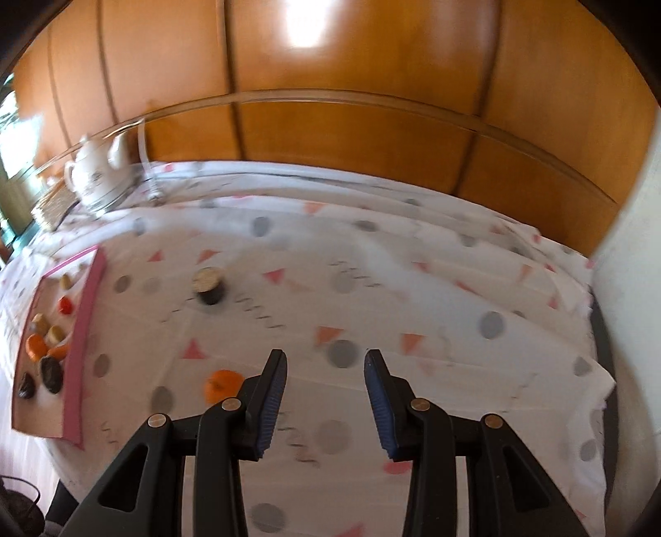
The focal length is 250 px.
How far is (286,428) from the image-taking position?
0.634 ft

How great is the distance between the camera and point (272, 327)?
0.834 ft

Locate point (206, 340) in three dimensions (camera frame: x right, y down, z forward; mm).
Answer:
(-123, 55, 240)

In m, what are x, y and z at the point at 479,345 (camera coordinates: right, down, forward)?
(0.166, 0.062, 0.232)

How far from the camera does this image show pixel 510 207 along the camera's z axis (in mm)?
342

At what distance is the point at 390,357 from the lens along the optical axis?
0.769 feet

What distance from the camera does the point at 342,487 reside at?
0.160 m

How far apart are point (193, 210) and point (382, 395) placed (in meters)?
0.369

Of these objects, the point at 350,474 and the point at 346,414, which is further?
the point at 346,414

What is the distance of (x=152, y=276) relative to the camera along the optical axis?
0.936 ft

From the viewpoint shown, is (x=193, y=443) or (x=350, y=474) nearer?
(x=193, y=443)

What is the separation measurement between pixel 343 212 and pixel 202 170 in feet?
1.040

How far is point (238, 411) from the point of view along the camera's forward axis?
0.239 ft

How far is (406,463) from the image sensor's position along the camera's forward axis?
0.172 m

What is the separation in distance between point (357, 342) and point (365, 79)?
1.149 ft

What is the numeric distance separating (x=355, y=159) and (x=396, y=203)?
4.05 inches

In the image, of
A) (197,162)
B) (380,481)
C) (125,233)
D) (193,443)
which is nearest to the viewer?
(193,443)
